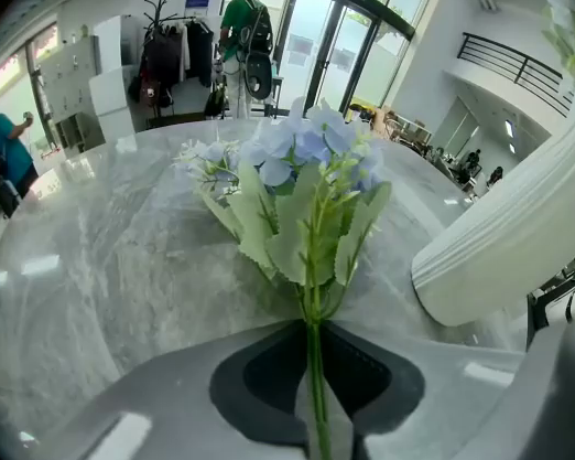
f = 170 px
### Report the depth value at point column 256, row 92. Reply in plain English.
The depth is 1.27m.

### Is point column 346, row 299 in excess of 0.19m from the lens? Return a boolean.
false

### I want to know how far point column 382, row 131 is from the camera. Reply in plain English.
2.75m.

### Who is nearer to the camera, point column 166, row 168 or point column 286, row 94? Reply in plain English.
That's point column 166, row 168.

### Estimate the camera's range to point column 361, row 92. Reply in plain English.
Maybe 2.65m.

